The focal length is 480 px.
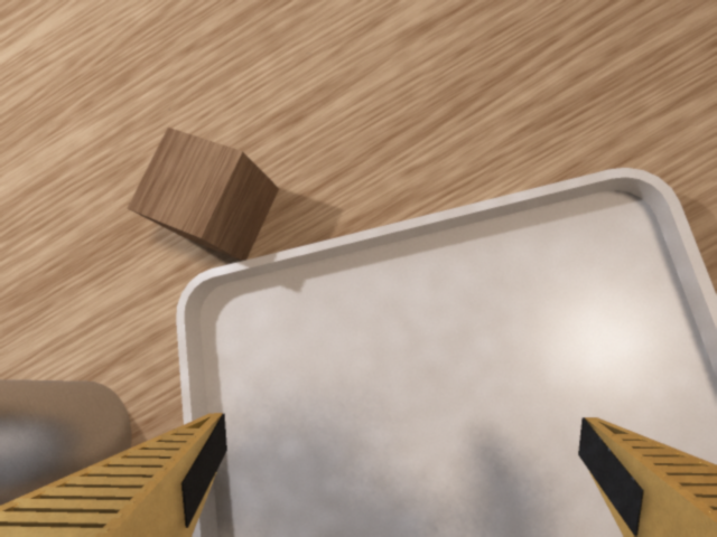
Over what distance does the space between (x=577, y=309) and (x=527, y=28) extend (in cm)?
16.9

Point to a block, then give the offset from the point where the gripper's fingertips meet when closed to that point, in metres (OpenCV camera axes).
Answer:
[205,194], offset (-0.092, -0.087, 0.111)

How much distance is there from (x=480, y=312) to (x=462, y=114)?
11.8 centimetres

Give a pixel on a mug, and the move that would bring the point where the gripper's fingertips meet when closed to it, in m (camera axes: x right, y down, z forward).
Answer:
(56,431), offset (-0.159, 0.031, 0.094)

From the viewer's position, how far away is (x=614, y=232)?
0.808 ft

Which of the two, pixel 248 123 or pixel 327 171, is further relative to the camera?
pixel 248 123

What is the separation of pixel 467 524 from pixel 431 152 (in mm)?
197

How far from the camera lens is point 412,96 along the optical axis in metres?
0.294

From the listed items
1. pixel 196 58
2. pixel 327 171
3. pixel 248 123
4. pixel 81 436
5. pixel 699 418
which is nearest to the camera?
pixel 699 418

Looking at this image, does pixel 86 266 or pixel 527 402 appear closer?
pixel 527 402

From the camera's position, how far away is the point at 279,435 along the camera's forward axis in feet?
0.857

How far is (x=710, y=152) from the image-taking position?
0.247 m

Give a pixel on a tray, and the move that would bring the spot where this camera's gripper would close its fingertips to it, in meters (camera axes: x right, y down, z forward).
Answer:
(453, 365), offset (0.036, 0.001, 0.108)

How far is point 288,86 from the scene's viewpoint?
317 millimetres

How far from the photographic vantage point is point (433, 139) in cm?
28.5

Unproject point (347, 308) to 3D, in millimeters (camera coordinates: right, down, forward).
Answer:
(-6, 22, 269)

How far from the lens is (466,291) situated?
25.6 centimetres

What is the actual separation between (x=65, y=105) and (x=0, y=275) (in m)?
0.131

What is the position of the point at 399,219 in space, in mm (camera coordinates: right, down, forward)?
(23, -28, 278)

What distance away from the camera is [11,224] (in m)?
0.344
